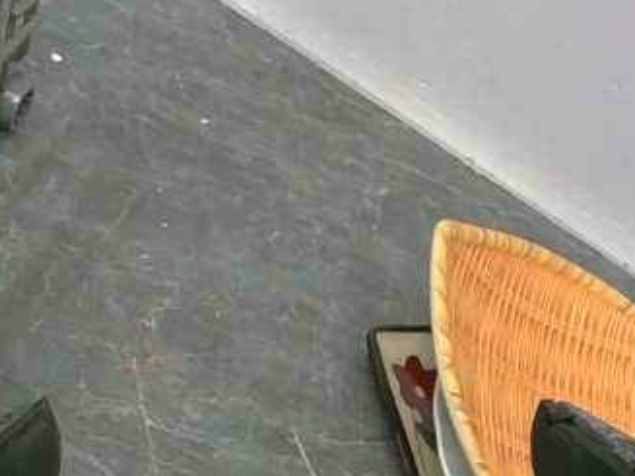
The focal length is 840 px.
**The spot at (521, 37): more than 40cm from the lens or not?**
yep

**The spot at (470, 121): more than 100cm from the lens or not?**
nope

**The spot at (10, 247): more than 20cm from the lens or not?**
yep

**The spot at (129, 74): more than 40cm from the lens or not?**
yep

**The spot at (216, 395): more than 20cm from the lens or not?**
yep

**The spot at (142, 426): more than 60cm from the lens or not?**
nope

